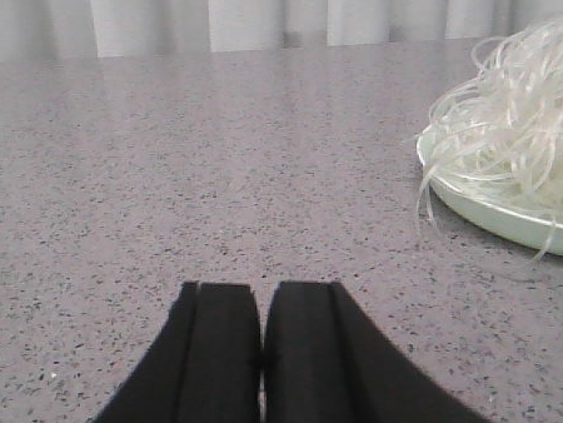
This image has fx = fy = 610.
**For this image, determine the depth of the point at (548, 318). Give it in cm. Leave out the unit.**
24.4

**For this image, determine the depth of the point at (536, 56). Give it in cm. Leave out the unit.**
30.8

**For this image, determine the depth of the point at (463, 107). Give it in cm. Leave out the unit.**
37.5

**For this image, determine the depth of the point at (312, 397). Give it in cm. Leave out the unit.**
8.6

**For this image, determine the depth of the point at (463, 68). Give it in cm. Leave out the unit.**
57.4

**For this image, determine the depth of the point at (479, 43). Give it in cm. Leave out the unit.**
65.3

